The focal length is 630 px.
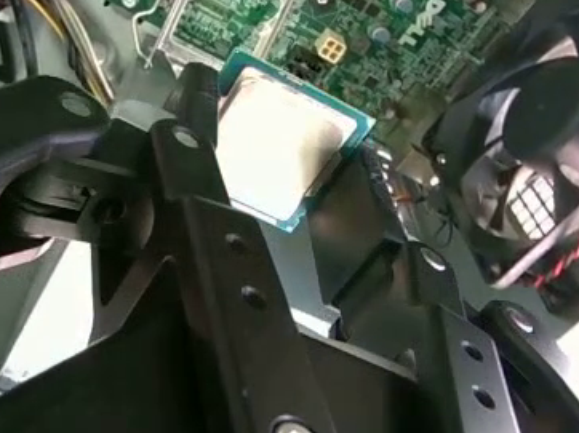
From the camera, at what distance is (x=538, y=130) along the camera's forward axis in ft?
0.712

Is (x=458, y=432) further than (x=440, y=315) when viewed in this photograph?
No

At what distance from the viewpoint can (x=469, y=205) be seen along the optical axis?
0.241 m

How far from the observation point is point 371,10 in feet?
0.957

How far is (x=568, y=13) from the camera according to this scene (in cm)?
23.5

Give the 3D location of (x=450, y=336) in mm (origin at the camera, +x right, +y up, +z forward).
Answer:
(24, -18, 99)

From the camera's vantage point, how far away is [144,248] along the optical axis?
0.317ft

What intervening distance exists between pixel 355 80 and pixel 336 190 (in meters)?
0.170

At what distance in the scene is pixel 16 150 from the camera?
8.8 cm

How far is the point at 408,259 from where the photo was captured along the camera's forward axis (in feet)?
0.402

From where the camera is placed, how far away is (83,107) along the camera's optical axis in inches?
4.09

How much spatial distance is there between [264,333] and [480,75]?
213 mm

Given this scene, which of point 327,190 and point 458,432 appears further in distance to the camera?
point 327,190

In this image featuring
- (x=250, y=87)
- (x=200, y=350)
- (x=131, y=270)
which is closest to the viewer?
(x=200, y=350)

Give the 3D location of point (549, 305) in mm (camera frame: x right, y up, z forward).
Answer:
(80, -28, 207)

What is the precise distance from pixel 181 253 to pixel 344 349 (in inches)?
1.09

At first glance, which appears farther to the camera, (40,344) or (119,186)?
(40,344)

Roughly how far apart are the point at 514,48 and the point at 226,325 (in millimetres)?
218

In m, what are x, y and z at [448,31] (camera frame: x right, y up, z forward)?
(0.074, 0.087, 0.301)

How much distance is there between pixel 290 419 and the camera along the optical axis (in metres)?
0.067

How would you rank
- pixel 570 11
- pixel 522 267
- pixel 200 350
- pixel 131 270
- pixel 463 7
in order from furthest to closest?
pixel 463 7, pixel 570 11, pixel 522 267, pixel 131 270, pixel 200 350
